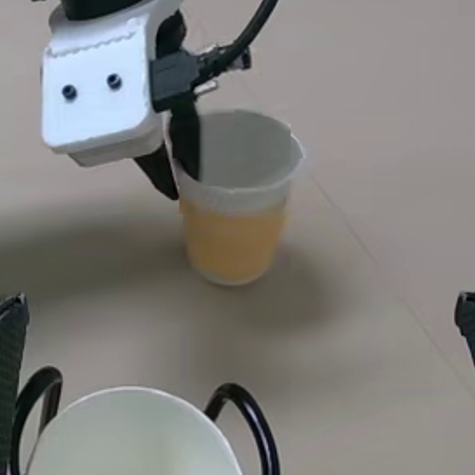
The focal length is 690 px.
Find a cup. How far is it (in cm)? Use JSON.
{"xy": [235, 199], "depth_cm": 36.6}
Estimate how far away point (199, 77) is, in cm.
27.2
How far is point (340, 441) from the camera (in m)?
0.374
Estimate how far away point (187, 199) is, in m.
0.383
